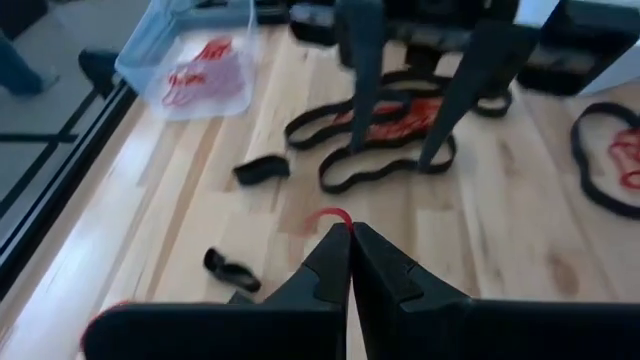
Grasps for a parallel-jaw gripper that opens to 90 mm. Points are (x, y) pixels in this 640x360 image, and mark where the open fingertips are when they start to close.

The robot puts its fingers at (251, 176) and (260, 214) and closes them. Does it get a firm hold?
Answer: No

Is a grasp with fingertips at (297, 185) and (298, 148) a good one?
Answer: No

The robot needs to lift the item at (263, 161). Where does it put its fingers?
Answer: [[260, 154], [267, 192]]

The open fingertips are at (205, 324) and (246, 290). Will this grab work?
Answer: No

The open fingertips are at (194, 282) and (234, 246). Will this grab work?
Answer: Yes

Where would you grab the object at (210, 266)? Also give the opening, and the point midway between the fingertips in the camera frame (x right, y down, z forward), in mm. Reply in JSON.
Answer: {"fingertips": [[212, 296], [250, 256]], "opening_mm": 43, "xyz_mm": [-76, 78, 271]}

